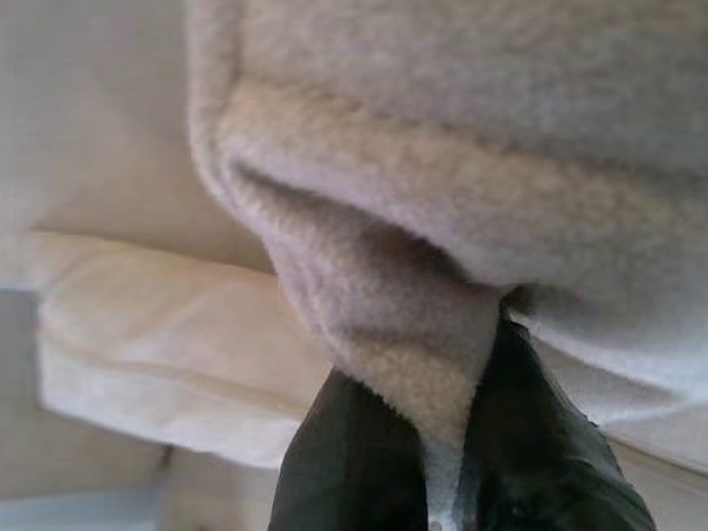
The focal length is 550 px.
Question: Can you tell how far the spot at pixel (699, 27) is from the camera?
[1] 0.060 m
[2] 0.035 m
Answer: 1

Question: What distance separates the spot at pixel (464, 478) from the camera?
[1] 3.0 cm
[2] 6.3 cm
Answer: 2

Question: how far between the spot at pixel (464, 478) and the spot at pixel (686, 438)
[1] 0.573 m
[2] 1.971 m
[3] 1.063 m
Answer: 1

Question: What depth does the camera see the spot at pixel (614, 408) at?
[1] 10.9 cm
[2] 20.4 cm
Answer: 1

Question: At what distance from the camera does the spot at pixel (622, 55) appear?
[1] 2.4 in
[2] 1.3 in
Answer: 1

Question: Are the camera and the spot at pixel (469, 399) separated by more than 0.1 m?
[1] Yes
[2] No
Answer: 2

